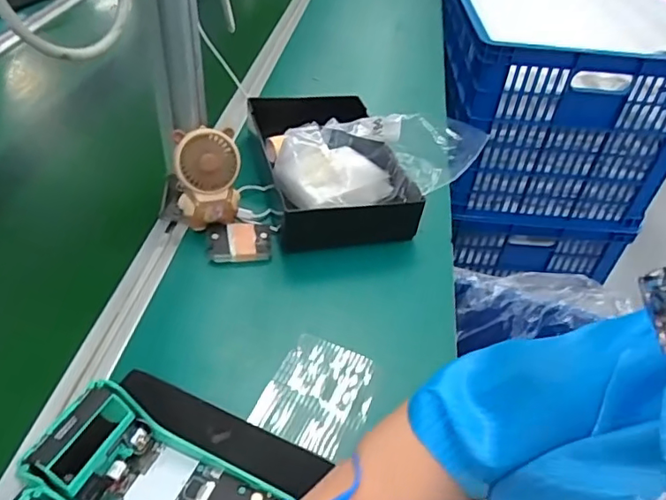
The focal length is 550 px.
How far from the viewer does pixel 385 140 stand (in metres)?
0.66

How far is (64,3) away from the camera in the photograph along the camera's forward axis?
1106 millimetres

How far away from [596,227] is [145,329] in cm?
93.6

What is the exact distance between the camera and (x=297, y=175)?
61.4 cm

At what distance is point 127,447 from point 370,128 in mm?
415

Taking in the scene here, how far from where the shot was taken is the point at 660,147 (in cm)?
101.2

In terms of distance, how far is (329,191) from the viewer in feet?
1.91

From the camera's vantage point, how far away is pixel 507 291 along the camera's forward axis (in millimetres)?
768

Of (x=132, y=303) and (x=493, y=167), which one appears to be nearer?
(x=132, y=303)

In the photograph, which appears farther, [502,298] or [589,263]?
[589,263]

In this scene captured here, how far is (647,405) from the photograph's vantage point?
0.24 meters

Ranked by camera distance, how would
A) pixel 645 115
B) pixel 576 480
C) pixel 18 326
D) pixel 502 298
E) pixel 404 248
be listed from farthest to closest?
pixel 645 115
pixel 502 298
pixel 18 326
pixel 404 248
pixel 576 480

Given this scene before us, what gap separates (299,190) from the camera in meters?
0.61

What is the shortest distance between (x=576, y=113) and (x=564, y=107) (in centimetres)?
2.5

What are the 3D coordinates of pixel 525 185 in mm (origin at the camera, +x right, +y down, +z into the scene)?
(387, -129, 1107)

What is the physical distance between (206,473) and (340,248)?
11.18 inches

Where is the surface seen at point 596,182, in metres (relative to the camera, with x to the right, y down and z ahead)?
(0.516, -0.132, 1.075)

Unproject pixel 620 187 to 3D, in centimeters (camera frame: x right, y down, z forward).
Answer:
(56.6, -12.3, 108.0)

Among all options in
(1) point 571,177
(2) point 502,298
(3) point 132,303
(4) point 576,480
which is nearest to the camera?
(4) point 576,480

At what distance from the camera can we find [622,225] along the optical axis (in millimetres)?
1132

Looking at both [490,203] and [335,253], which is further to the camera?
[490,203]

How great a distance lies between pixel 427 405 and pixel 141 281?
347 millimetres

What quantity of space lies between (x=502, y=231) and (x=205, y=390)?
77.7 cm
